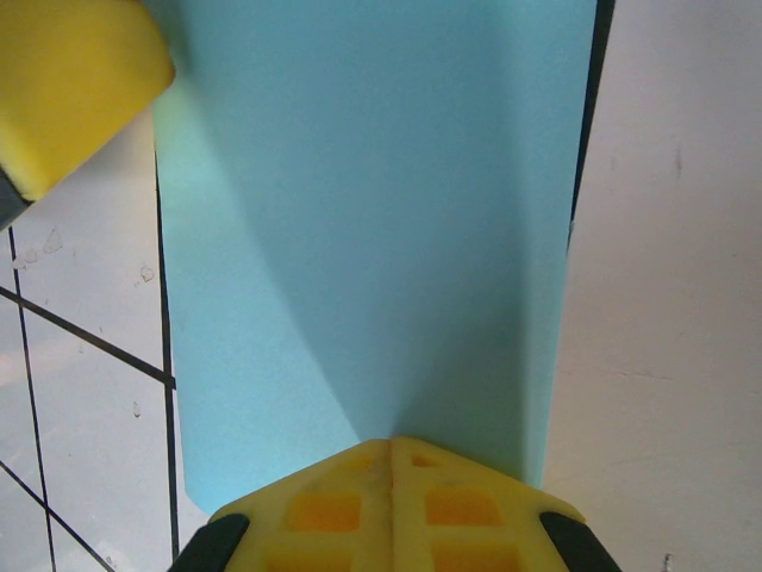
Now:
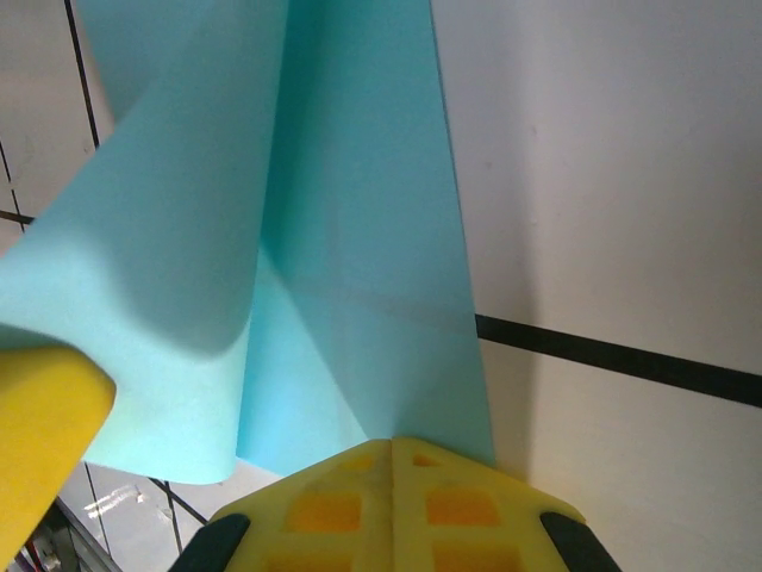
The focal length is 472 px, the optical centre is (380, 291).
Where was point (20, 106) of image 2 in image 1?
[54, 198]
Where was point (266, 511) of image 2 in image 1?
on the gripper
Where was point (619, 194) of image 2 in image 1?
out of view
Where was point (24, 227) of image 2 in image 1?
[24, 311]
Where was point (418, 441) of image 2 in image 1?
on the gripper
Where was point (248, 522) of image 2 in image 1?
on the gripper
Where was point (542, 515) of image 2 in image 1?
on the gripper
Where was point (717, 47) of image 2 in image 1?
out of view
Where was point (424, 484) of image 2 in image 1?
on the gripper
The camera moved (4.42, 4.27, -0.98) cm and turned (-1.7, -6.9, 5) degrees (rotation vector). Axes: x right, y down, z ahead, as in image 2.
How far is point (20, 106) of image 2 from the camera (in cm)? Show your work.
In image 1: (54, 198)
Lens distortion: small
Corrected for the turn = (54, 198) rotated by (1.7, 6.9, -5) degrees = (124, 215)
Parallax in y = 215 - 106 = 109 px
Pixels from centre = 215 - 291 = -76 px
Depth = (focal length × move down - pixels from centre × move ahead) / parallax = (472 × 4.27 - (-76) × (-0.98)) / 109 = (2015.44 - 74.48) / 109 = 1940.96 / 109 = 17.8 cm
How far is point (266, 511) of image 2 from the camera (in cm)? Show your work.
In image 1: it moves with the camera, so can't triangulate
Estimated depth ≈ 6.5 cm
